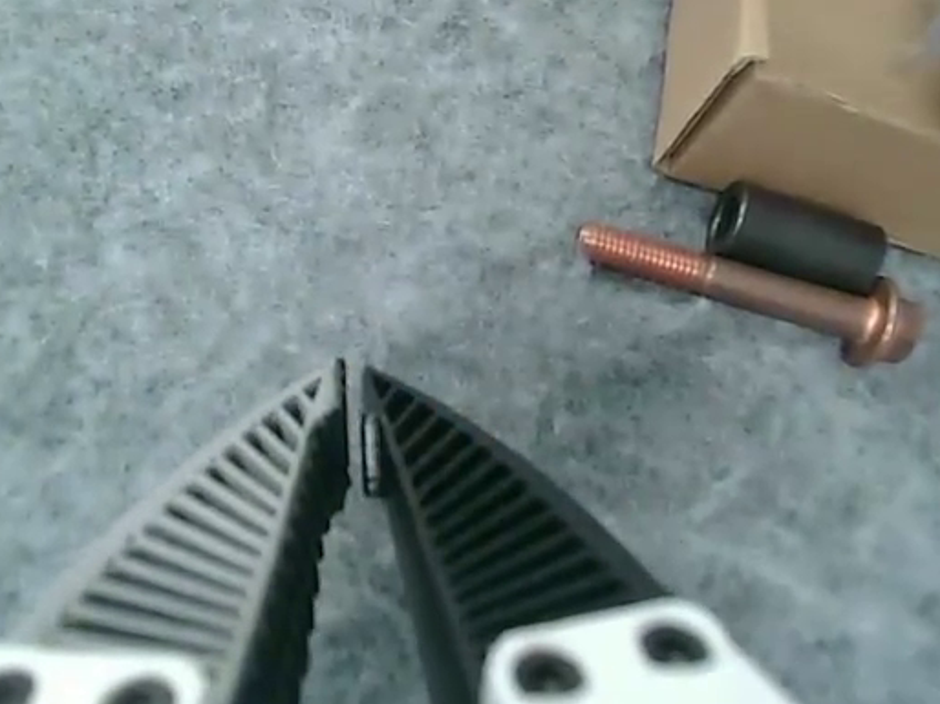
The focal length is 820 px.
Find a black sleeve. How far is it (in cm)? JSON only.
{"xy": [796, 236], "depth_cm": 18.9}
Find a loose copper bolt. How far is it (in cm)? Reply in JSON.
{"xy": [737, 284], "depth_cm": 19.0}
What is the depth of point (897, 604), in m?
0.17
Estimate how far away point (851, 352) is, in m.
0.19
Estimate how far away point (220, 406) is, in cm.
16.6
